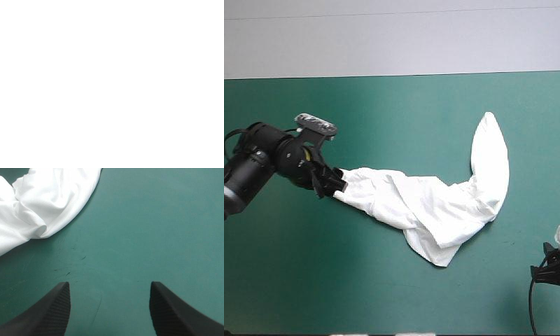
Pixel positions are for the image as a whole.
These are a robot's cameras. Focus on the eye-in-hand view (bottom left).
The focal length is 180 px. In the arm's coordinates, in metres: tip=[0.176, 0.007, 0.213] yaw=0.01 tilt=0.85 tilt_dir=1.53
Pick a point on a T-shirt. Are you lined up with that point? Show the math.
T-shirt: pixel (32, 206)
Spot straight below the gripper: (99, 320)
Error right in the picture ≈ -0.103 m
Error up in the picture ≈ 0.142 m
Picture right, in the arm's axes = (cos(yaw), sin(yaw)) = (cos(0.01), sin(0.01)) = (1.000, 0.010)
Picture up, in the arm's axes = (-sin(yaw), cos(yaw)) = (-0.010, 1.000)
Move = error right · picture right + error up · picture up = -0.103 · (1.000, 0.010) + 0.142 · (-0.010, 1.000) = (-0.104, 0.141) m
New position = tip + move = (0.176, 0.007) + (-0.104, 0.141) = (0.072, 0.148) m
Length of the move = √((-0.104)² + 0.141²) = 0.175 m
Lined up (within 0.02 m)? 0.175 ≥ 0.02, so no
